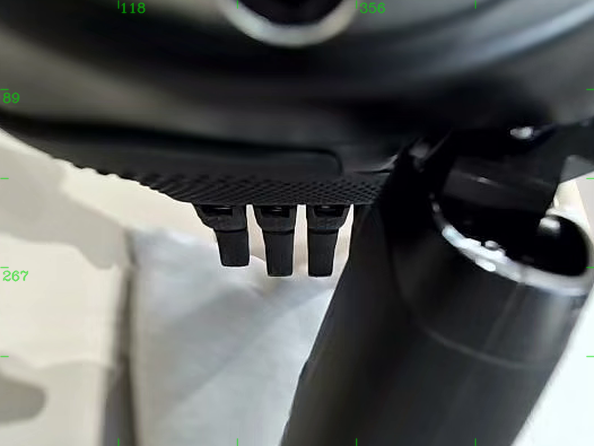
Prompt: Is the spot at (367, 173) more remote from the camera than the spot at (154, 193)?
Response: no

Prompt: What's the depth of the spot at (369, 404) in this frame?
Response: 7.1 cm

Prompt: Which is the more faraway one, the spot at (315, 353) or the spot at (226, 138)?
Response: the spot at (315, 353)

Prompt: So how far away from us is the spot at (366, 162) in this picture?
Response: 7.1 cm

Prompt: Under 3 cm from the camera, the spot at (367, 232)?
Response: no

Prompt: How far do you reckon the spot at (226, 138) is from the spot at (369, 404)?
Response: 6.2 cm

